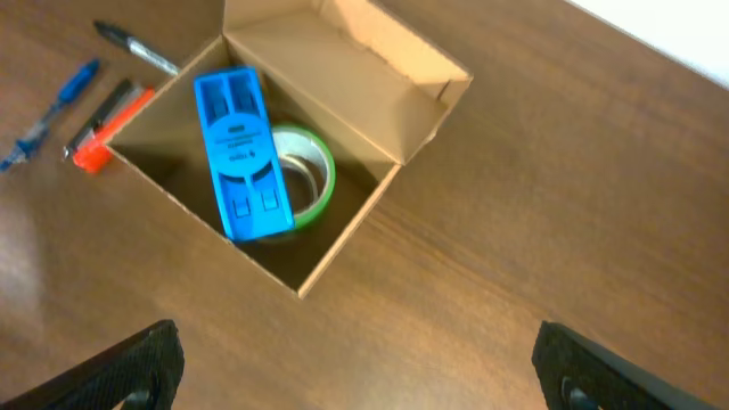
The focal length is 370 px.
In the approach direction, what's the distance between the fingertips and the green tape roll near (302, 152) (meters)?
approximately 0.272 m
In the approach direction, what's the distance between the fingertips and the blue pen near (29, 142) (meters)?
approximately 0.281 m
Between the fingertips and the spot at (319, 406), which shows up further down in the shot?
the spot at (319, 406)
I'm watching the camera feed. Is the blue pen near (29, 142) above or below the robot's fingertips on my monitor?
above
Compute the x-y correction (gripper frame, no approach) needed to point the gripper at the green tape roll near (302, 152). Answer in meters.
0.058 m left, then 0.031 m down
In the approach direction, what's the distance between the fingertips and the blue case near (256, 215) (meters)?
approximately 0.193 m
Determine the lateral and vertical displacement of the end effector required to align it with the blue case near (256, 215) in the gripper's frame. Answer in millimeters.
85 mm left, then 61 mm down
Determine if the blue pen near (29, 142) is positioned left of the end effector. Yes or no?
yes
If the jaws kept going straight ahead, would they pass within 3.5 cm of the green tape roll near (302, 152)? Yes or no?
no
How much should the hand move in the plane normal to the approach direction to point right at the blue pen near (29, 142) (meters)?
0.332 m left, then 0.025 m down
